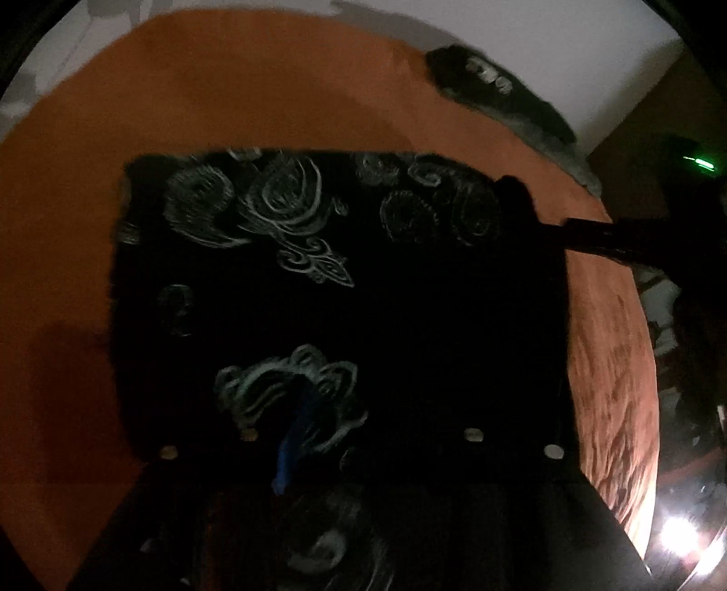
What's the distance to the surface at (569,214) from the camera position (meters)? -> Maybe 0.384 m.
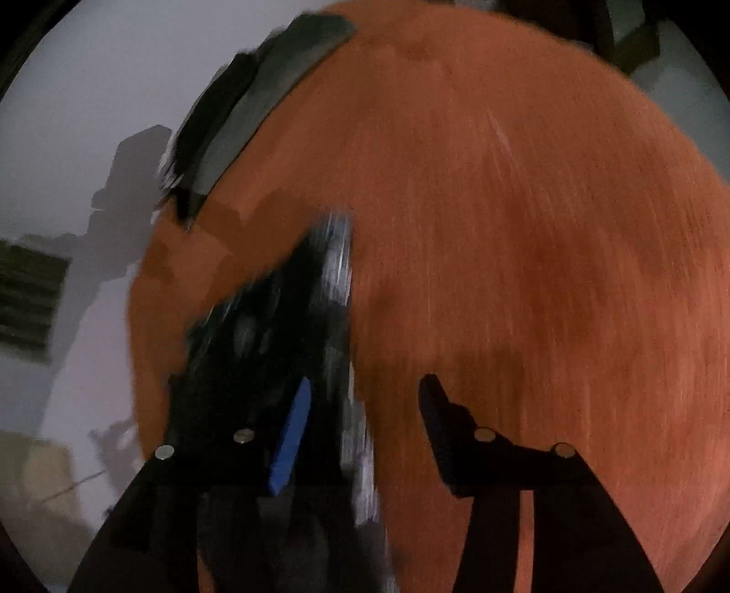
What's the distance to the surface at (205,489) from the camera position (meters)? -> Maybe 0.054 m.
